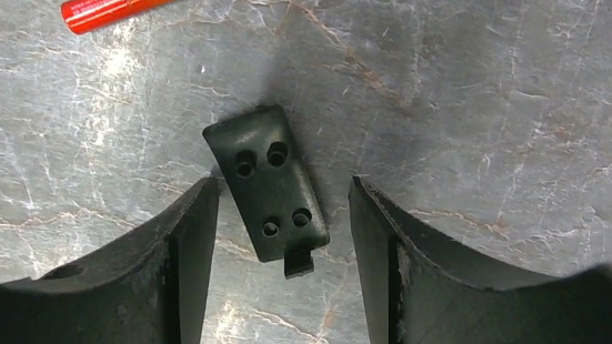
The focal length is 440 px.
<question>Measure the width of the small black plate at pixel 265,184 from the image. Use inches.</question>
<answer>1.0 inches</answer>
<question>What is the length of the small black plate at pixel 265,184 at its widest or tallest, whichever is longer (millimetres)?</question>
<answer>61 millimetres</answer>
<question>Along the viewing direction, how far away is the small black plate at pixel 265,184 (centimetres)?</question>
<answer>14.3 centimetres</answer>
